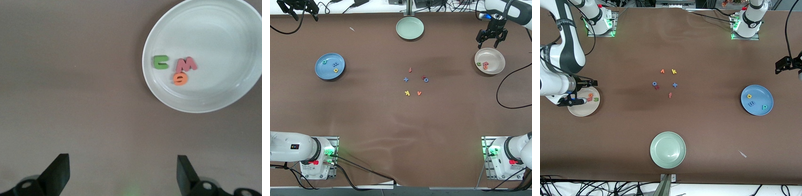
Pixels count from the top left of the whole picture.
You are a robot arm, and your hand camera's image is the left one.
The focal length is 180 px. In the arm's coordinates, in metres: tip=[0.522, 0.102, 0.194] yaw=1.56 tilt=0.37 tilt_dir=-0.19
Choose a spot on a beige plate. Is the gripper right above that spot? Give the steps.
Beige plate: pixel (207, 52)
Going straight down, the gripper lands at: (136, 74)
Gap right in the picture ≈ 0.119 m
Gap up in the picture ≈ 0.045 m
Picture right, in the arm's axes = (cos(yaw), sin(yaw)) = (cos(1.56), sin(1.56)) = (0.011, 1.000)
Picture up, in the arm's axes = (-sin(yaw), cos(yaw)) = (-1.000, 0.011)
Move = gap right × picture right + gap up × picture up = 0.119 × (0.011, 1.000) + 0.045 × (-1.000, 0.011) = (-0.044, 0.119) m
New position = tip + move = (0.522, 0.102) + (-0.044, 0.119) = (0.478, 0.221) m
Distance to move = √((-0.044)² + 0.119²) = 0.127 m
Lined up (within 0.02 m)? 0.127 ≥ 0.02, so no
